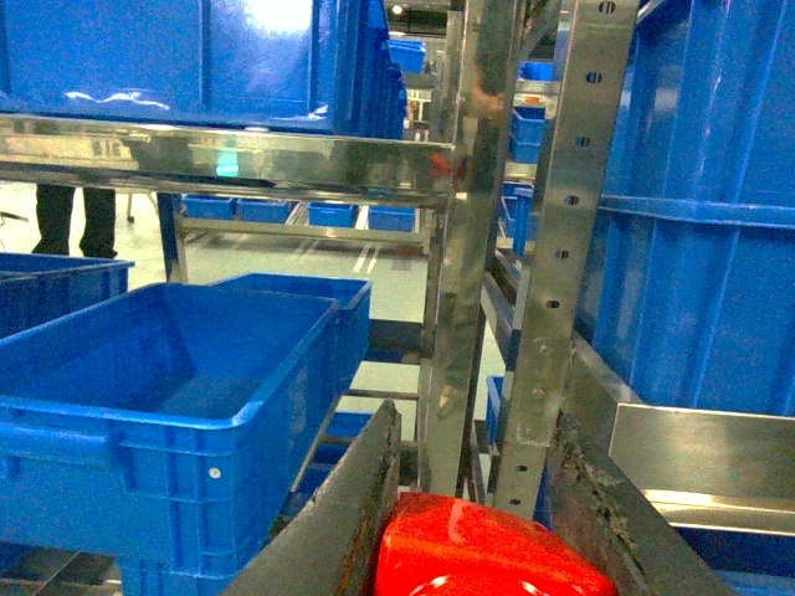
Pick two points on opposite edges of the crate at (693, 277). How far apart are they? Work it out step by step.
Physical span ≈ 15.6 cm
Opposite edges: (683, 406), (699, 202)
Apparent span = √((699 - 683)² + (406 - 202)²) = 205 px
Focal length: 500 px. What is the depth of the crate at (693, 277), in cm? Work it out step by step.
Depth = focal length · physical span / apparent span = 500 · 15.6 / 205 = 38.0 cm
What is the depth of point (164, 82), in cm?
46.3
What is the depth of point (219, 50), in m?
0.451
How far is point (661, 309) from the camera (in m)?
0.379
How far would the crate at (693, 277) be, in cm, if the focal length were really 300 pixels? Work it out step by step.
Depth = focal length · physical span / apparent span = 300 · 15.6 / 205 = 22.8 cm
